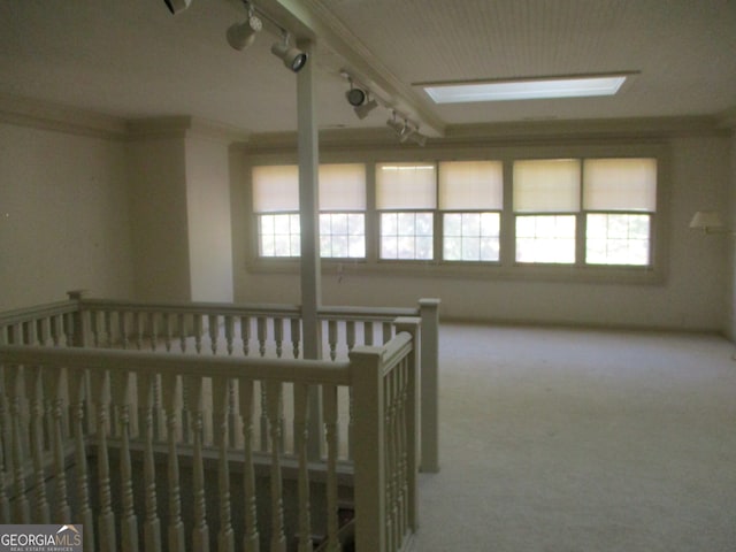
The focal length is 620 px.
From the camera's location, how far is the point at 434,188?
28.8 feet

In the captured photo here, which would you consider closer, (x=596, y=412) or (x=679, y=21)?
(x=679, y=21)

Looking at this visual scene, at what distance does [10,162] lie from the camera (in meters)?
6.00

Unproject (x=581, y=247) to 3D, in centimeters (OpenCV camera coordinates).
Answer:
(287, -38, 829)

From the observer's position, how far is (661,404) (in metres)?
4.89

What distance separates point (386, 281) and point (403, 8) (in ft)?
18.9

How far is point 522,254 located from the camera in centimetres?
855

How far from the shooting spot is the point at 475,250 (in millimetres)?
8766

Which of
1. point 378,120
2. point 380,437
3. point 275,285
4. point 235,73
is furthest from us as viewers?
point 275,285

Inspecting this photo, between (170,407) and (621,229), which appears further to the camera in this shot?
(621,229)

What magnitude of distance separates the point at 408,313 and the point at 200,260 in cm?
495

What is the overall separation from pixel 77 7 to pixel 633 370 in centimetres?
544

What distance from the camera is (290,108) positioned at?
22.3 ft

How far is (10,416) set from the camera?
264cm

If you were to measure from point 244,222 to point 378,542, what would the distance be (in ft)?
25.6

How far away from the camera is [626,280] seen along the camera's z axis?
8102 mm

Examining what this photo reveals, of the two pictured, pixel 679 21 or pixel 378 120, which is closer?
pixel 679 21

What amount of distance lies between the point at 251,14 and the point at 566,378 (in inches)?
166

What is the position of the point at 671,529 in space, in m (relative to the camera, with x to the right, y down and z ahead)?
(1.47, 1.23, 2.98)

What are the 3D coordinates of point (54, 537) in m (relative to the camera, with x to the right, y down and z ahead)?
(-1.36, 1.14, 2.67)

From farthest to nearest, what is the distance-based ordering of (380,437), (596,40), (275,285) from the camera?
(275,285)
(596,40)
(380,437)

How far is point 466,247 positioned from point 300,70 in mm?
5532

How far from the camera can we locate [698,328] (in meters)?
7.90
